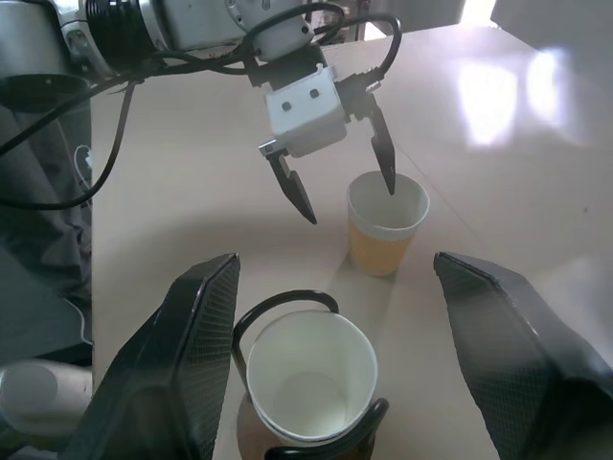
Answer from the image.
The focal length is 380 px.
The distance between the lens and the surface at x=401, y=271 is 15 inches.
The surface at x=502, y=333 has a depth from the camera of 3 inches.
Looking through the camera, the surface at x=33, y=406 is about 16 inches away.
